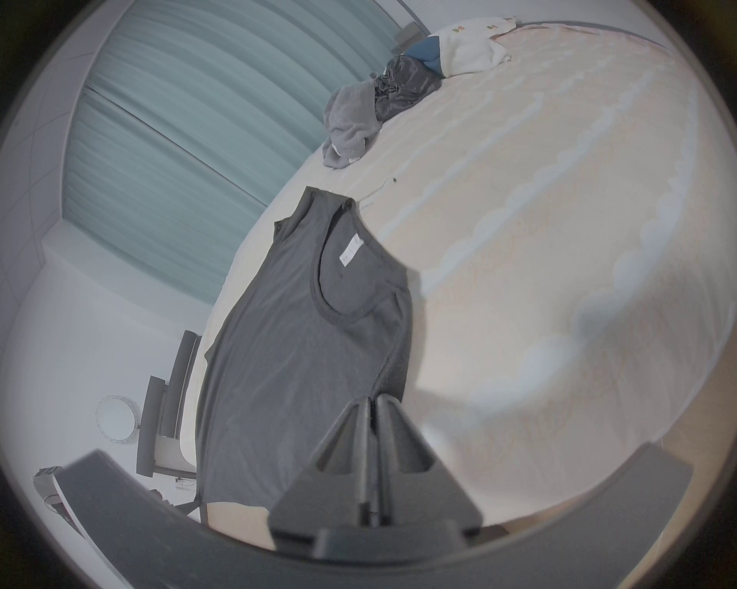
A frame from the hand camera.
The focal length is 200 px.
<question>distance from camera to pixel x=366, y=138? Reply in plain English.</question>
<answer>33.2cm.</answer>
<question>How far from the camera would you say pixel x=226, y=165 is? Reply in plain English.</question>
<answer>Approximately 114.5cm.</answer>
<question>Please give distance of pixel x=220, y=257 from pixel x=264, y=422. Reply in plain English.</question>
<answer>Roughly 219.7cm in a straight line.</answer>
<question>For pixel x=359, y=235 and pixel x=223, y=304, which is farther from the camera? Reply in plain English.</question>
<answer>Looks like pixel x=223, y=304.</answer>
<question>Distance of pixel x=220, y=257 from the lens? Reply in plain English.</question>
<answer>176.1cm or so.</answer>
